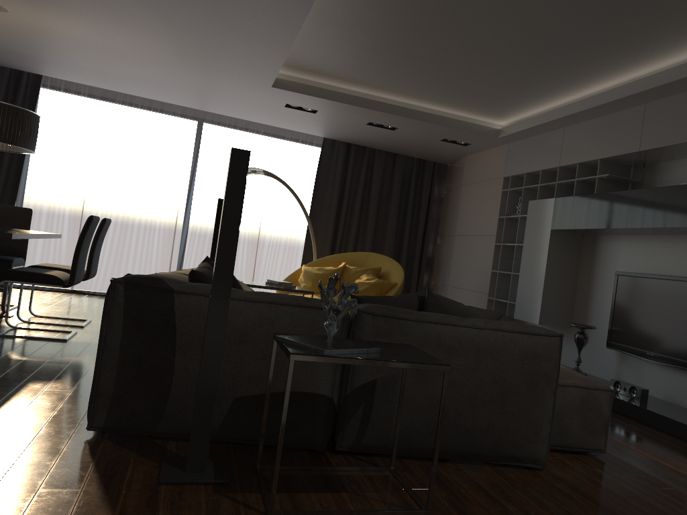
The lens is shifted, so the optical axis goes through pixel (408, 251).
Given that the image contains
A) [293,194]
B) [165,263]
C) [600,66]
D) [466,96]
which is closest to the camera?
[600,66]

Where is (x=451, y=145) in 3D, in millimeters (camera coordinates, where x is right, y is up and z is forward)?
(547, 1358, 7523)

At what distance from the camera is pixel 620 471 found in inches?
121

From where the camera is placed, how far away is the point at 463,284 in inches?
301

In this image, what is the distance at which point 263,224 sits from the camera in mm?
8314

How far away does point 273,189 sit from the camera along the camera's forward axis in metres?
8.40

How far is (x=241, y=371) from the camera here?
258 cm

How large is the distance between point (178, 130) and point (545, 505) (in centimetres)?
698

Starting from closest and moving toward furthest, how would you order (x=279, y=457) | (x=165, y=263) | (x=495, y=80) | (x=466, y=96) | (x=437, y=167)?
(x=279, y=457) → (x=495, y=80) → (x=466, y=96) → (x=165, y=263) → (x=437, y=167)

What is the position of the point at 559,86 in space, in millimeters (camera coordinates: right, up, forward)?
(1367, 1486, 5321)

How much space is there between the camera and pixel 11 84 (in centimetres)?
688

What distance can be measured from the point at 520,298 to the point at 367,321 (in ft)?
12.5

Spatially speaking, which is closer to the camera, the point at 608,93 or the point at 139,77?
the point at 608,93

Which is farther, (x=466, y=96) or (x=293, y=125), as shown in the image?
(x=293, y=125)

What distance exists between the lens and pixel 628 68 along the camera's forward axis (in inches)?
184

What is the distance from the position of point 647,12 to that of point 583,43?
25.0 inches

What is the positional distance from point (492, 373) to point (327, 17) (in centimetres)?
306

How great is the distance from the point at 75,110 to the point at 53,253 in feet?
5.81

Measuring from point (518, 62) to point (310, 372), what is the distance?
332 centimetres

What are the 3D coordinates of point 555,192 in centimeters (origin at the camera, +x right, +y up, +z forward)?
(148, 60, 593)

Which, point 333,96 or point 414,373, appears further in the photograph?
point 333,96

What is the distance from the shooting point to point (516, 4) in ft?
12.6

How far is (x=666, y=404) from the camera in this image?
456cm
